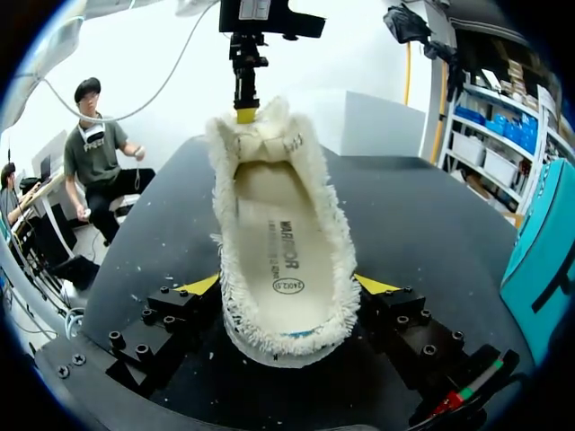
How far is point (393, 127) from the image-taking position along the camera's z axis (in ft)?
1.239

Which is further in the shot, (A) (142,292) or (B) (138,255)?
(B) (138,255)

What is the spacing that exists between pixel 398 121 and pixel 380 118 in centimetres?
6.4

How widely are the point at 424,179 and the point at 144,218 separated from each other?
0.477 meters

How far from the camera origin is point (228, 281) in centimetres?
7.9

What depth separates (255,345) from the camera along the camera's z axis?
6.2 centimetres

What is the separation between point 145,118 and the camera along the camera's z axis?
1.044m

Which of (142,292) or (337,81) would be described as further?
(337,81)

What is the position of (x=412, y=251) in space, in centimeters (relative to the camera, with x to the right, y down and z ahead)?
(12.1, 3.8, 15.4)

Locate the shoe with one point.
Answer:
(278,180)

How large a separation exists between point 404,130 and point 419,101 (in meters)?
1.724

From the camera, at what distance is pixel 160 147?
1232 mm

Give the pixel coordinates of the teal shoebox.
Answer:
(539,250)

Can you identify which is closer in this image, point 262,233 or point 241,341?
point 241,341

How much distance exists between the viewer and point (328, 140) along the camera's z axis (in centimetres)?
41.2

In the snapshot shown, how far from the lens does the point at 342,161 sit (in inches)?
13.91

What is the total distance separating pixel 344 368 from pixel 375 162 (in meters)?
0.375

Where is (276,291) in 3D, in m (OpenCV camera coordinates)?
(-0.007, 0.043, 0.097)

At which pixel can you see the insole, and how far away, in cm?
(283, 243), 12.9 cm

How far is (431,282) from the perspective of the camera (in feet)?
0.399
